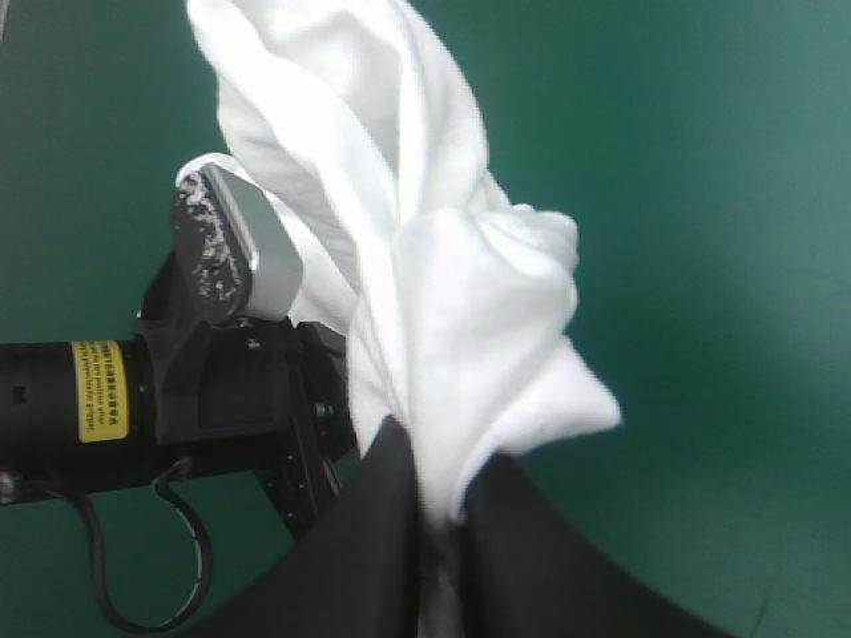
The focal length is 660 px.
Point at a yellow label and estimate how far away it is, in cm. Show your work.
Location: (97, 388)
Opposite edges: (97, 341), (105, 440)
Apparent size = sqrt((105 - 97)^2 + (440 - 341)^2) = 99 px
True size: about 3.9 cm
Distance from the camera = focal length * true size / apparent size = 660 * 3.9 / 99 = 26.0 cm
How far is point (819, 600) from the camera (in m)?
0.24
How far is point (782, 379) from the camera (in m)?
0.26
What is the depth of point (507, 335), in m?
0.09
